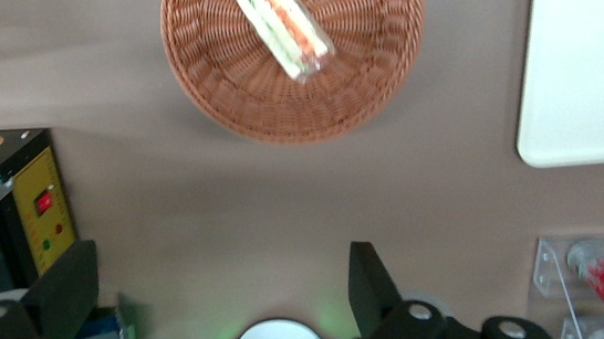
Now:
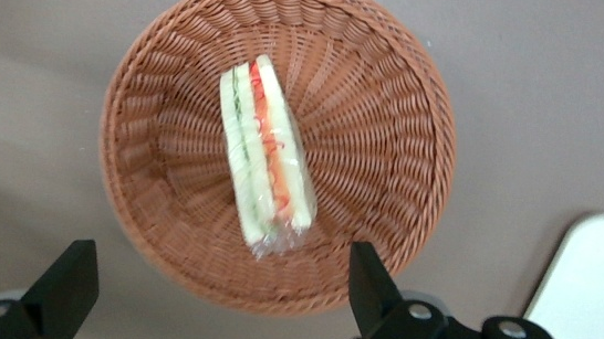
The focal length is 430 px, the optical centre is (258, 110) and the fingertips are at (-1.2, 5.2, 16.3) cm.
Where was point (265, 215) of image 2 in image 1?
[296, 55]
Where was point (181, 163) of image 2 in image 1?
[232, 63]
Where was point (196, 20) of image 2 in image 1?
out of view
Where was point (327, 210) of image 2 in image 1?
[346, 50]
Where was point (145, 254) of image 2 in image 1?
[234, 130]
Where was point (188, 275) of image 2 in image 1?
[269, 133]
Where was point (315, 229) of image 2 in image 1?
[343, 66]
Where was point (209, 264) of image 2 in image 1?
[280, 121]
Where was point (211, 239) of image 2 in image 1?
[275, 106]
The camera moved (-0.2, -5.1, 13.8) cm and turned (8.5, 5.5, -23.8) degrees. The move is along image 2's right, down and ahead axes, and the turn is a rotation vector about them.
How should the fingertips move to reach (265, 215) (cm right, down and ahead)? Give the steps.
Match in image 1: (296, 55)
Lens distortion: small
Without the rotation = (296, 55) rotated by (-8.5, -5.5, 23.8) degrees = (261, 129)
Shift in y = 129 − 215 = -86 px
Pixels from centre = 129 − 110 = 19 px
Depth = (focal length × move down − pixels from centre × move ahead) ÷ shift = (430 × (-5.1) − 19 × 13.8) ÷ (-86) = (-2193 − 262.2) ÷ (-86) = -2455.2 ÷ (-86) = 28.5 cm
Right of the camera = (x − centre x) × depth ÷ focal length = (265 − 258) × 28.5 ÷ 430 = 0.5 cm
Down from the camera = (y − centre y) × depth ÷ focal length = (215 − 110) × 28.5 ÷ 430 = 7.0 cm
Offset = (right, down, depth) − fingertips = (0.5, 7.0, 28.5) − (-1.2, 5.2, 16.3) = (1.7, 1.8, 12.2) cm
If I closed now, would that point be between the fingertips? no
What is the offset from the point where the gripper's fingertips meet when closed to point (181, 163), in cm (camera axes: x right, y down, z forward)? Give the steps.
Match in image 1: (232, 63)
Lens distortion: small
Without the rotation = (232, 63) rotated by (-8.5, -5.5, 23.8) degrees = (200, 110)
Shift in y = 110 − 163 = -53 px
Pixels from centre = 110 − 110 = 0 px
Depth = (focal length × move down − pixels from centre × move ahead) ÷ shift = (430 × (-5.1) − 0 × 13.8) ÷ (-53) = (-2193 − 0) ÷ (-53) = -2193 ÷ (-53) = 41.4 cm
Right of the camera = (x − centre x) × depth ÷ focal length = (181 − 258) × 41.4 ÷ 430 = -7.4 cm
Down from the camera = (y − centre y) × depth ÷ focal length = (163 − 110) × 41.4 ÷ 430 = 5.1 cm
Offset = (right, down, depth) − fingertips = (-7.4, 5.1, 41.4) − (-1.2, 5.2, 16.3) = (-6.2, -0.1, 25.1) cm
If I closed now, would that point be between the fingertips? no
